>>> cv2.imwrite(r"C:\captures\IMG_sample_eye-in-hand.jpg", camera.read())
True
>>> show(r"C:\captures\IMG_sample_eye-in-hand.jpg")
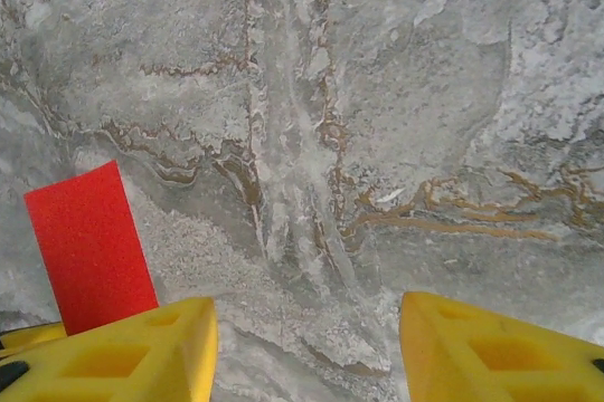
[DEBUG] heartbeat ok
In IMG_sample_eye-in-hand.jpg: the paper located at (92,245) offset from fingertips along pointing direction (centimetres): 14
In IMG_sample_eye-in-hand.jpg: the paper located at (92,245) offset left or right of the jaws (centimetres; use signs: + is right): -13
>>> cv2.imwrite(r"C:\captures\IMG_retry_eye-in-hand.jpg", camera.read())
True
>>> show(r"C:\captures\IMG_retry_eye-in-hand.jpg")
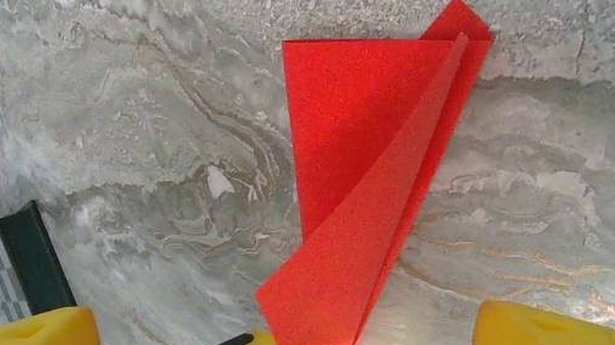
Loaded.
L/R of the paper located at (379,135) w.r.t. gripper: right
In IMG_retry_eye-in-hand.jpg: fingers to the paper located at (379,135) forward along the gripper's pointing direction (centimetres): 8
